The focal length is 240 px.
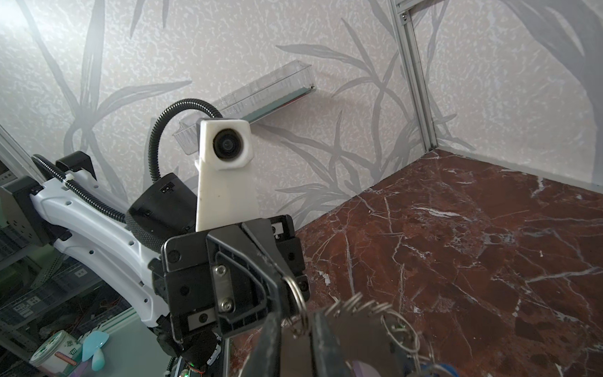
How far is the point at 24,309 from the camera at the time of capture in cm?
182.5

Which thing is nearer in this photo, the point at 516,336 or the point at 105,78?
the point at 516,336

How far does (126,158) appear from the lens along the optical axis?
24.79 inches

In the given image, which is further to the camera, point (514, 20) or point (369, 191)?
point (369, 191)

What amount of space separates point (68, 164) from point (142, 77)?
0.361 metres

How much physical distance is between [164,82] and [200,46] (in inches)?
4.87

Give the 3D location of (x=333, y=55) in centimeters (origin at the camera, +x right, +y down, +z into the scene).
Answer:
(8.8, -34.6, 66.8)

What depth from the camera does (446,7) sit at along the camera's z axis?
21.65 inches

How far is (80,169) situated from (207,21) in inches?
17.54

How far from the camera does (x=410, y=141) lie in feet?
2.645

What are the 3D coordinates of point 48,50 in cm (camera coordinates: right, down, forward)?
(-58.0, -29.6, 52.1)

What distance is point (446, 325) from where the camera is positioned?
0.355m

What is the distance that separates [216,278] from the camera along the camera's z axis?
0.154 m

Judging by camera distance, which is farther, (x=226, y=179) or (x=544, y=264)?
(x=544, y=264)

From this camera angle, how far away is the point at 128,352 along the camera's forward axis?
60.7 centimetres

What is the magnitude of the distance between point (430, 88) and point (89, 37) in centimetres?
88.5

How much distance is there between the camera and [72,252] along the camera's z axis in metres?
0.329
